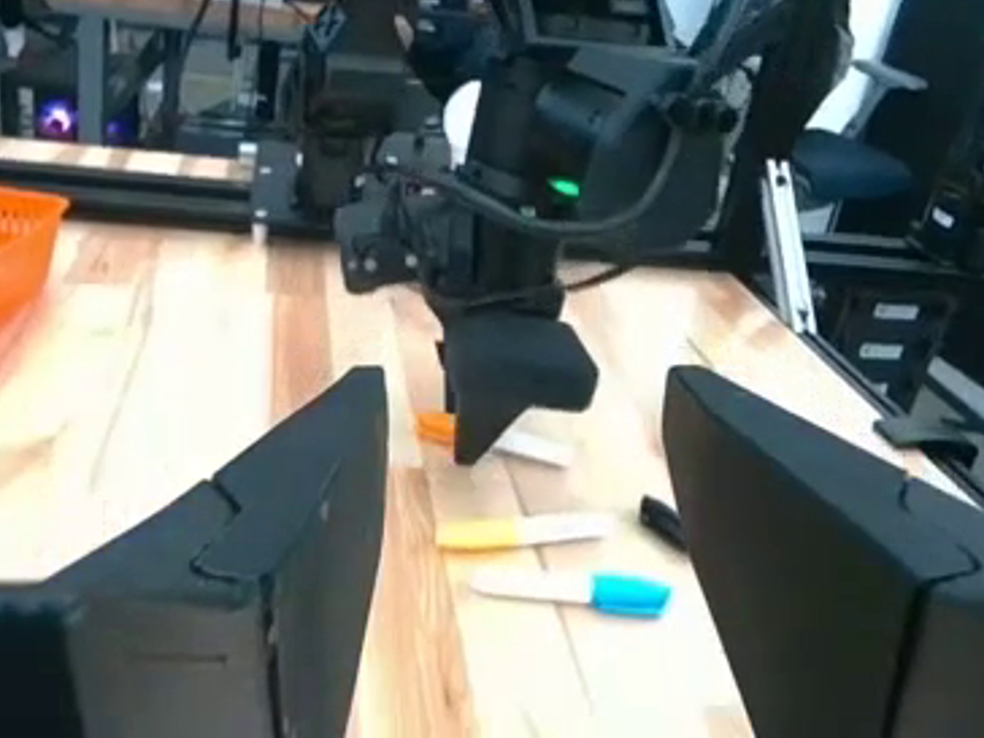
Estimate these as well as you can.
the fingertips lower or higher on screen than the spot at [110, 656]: higher
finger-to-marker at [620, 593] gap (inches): 12
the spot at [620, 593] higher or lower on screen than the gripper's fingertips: lower
